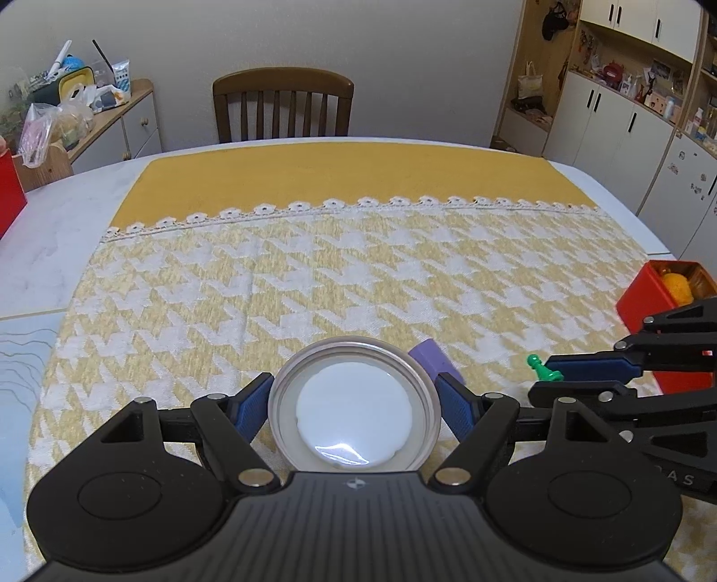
> The point at column 222, row 163 is how far from the camera? (Unit: centimetres)
38.7cm.
> How far back from the lens is the point at column 532, row 254? (Unit: centimetres)
31.1cm.
> Camera distance of the point at column 593, row 98? (Unit: centimetres)
156.2cm.
